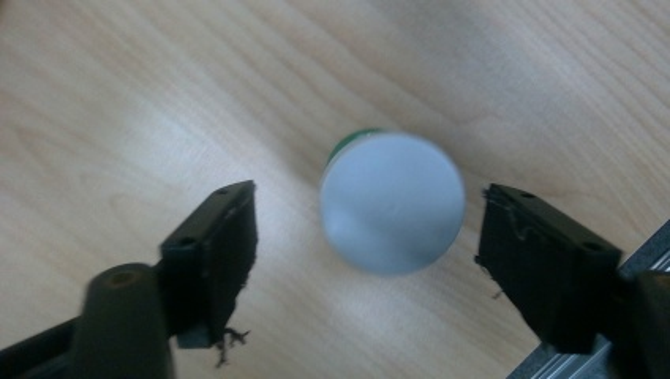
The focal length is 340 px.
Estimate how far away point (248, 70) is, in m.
0.14
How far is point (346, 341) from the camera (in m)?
0.16
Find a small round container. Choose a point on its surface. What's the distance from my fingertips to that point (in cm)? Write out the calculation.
Where the fingertips would meet: at (361, 209), depth ≈ 11.2 cm
Small round container: at (392, 185), depth ≈ 9.4 cm
Ahead = object depth − fingertip depth = 9.4 − 11.2 = -1.8 cm
Right of the fingertips ≈ 0.7 cm
Down from the fingertips ≈ -0.8 cm
Straight-line distance = √(ahead² + right² + down²) = √((-1.8)² + 0.7² + (-0.8)²) = 2.1 cm
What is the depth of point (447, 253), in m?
0.16
